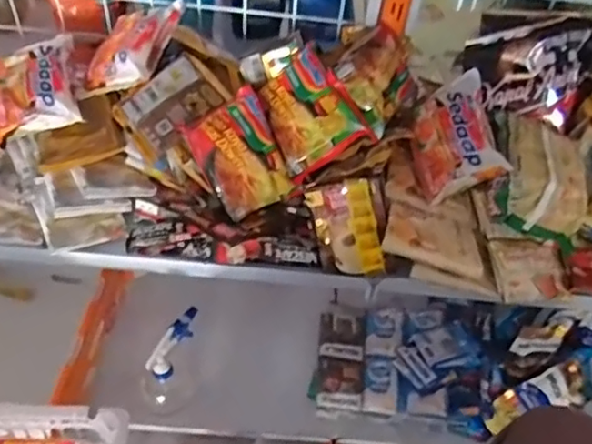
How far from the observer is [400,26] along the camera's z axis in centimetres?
75.8

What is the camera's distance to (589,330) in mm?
1020

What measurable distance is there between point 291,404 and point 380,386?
15.3 centimetres

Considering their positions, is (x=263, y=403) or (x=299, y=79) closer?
(x=299, y=79)

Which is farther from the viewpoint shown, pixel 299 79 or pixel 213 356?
pixel 213 356

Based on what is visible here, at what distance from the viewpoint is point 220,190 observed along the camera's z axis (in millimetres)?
685

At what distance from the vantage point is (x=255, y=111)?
702 millimetres

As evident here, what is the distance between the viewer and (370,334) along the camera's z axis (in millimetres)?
1076

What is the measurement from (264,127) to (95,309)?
1.488 ft

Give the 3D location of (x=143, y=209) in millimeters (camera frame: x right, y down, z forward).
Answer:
(-186, -15, 730)

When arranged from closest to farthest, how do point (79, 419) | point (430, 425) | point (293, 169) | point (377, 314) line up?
point (79, 419) < point (293, 169) < point (430, 425) < point (377, 314)

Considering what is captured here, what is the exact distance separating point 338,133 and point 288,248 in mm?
145

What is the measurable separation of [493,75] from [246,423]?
2.223ft

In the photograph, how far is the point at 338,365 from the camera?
40.09 inches

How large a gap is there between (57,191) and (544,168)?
55.8 cm

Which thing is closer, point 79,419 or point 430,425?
point 79,419

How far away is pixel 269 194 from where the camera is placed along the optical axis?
0.696 metres

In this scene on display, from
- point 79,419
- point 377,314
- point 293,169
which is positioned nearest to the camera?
point 79,419

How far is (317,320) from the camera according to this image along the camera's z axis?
1.076 m

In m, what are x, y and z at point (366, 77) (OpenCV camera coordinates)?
(0.083, -0.169, 0.702)

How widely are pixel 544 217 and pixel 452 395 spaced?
0.449m

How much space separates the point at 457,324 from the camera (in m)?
1.066

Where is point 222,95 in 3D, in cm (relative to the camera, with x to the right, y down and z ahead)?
(-8.9, -15.3, 72.4)
